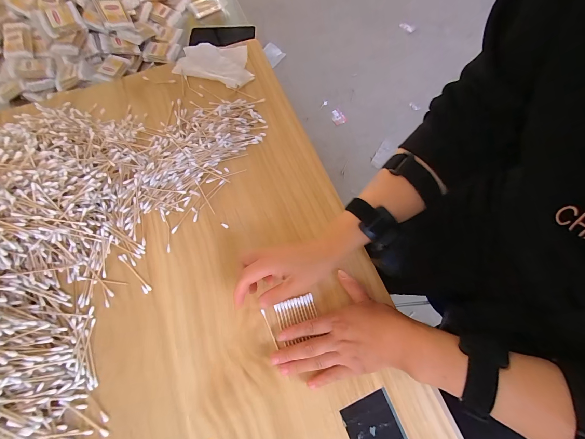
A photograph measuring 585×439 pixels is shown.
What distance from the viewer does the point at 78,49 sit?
536mm

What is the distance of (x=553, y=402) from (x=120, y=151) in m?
0.600

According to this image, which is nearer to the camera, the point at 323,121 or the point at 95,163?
the point at 95,163

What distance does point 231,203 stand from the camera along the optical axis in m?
0.393

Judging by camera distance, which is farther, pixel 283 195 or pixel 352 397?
pixel 283 195

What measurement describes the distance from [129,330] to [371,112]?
1343mm

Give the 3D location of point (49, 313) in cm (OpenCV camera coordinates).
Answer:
(-32.5, 12.5, 33.0)

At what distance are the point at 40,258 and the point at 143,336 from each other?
0.612ft

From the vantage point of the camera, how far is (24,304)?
317 mm

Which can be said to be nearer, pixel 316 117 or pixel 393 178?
pixel 393 178

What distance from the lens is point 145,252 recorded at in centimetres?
36.8

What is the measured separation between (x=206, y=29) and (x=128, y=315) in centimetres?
67.1

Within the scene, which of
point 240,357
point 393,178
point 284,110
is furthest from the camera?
point 284,110

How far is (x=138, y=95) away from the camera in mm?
490

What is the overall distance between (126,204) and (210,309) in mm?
214

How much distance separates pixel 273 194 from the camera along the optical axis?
1.302 feet

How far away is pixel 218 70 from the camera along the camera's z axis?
0.492 meters

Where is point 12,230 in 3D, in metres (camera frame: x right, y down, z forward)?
(-0.348, 0.014, 0.306)

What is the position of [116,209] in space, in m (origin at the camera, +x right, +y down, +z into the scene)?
(-0.278, -0.016, 0.388)

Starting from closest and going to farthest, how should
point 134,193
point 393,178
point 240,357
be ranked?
point 393,178
point 240,357
point 134,193

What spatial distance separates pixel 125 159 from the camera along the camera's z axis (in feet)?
1.329

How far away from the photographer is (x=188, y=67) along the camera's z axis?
0.492 m

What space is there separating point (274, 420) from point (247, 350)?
0.081 metres
